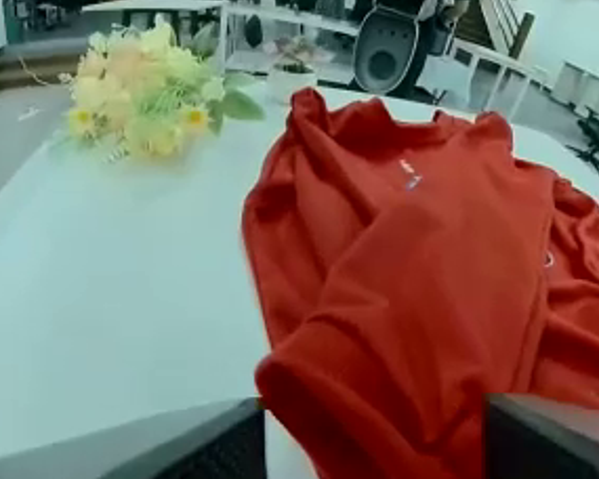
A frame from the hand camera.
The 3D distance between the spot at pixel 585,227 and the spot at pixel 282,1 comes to 280.4 cm.
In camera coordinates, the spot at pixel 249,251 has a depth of 20.3 cm.
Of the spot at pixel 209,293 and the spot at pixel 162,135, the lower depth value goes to the spot at pixel 209,293.
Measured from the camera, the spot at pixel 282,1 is 224.8 cm away.
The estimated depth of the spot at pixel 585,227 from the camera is 23.6 cm.
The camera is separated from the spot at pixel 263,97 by 39.6 cm.
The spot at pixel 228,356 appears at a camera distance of 15.7 cm.
